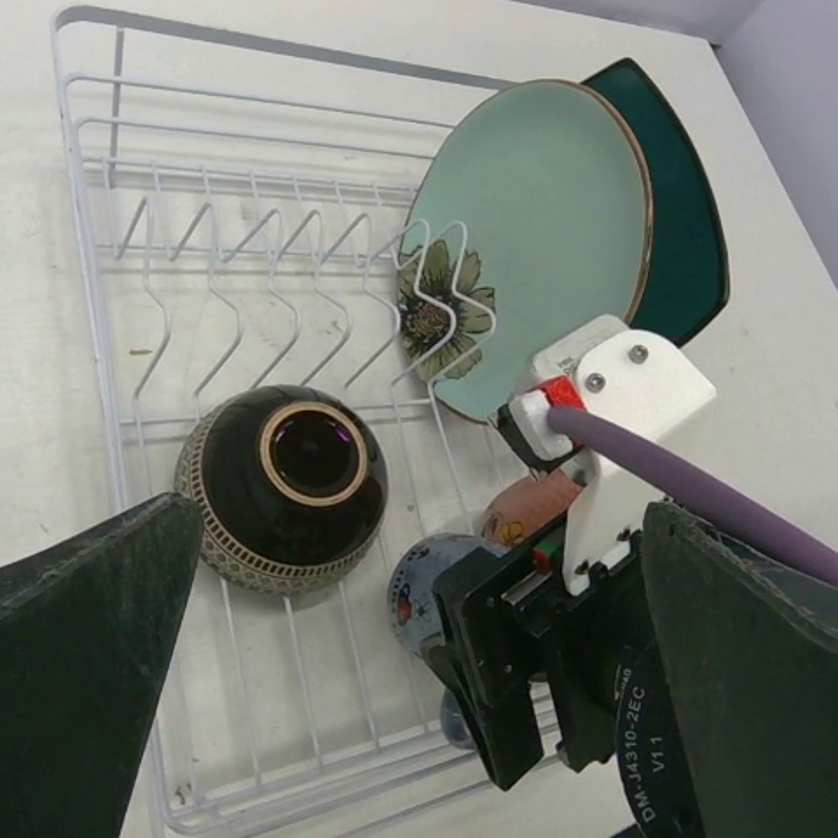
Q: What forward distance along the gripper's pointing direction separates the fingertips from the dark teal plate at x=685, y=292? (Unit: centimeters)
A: 22.8 centimetres
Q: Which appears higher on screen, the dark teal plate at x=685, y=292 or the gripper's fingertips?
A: the dark teal plate at x=685, y=292
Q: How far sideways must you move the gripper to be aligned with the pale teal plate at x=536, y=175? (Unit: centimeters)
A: 5.6 centimetres to the right
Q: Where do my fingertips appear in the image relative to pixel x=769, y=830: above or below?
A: above
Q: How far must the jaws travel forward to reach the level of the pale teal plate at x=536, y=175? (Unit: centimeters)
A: 30.6 centimetres
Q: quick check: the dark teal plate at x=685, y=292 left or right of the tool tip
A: right
